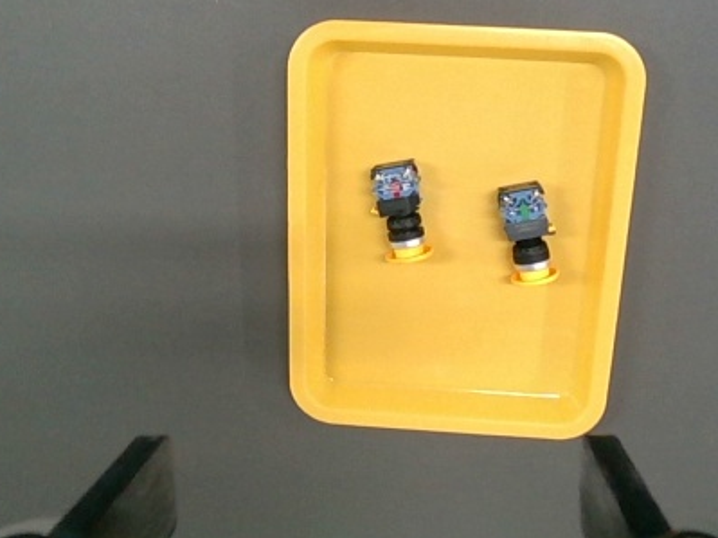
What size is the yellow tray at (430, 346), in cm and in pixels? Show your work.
Real size ≈ 33.1 cm
Opposite edges: (448, 431), (469, 28)
Size in pixels = √((469 - 448)² + (431 - 28)²) = 404 px
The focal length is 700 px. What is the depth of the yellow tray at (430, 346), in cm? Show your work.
Distance = focal length · real size / size in pixels = 700 · 33.1 / 404 = 57.4 cm
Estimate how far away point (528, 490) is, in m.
0.630
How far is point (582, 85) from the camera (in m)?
0.535
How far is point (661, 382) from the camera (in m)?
0.594
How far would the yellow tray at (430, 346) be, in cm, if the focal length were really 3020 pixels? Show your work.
Distance = focal length · real size / size in pixels = 3020 · 33.1 / 404 = 247.4 cm
